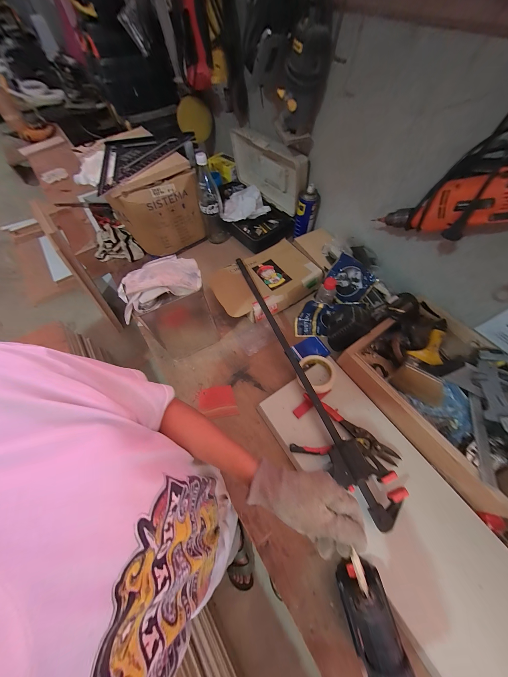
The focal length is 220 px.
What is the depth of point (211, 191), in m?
0.75
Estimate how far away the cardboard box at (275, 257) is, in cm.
72.9
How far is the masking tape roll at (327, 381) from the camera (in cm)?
58.4
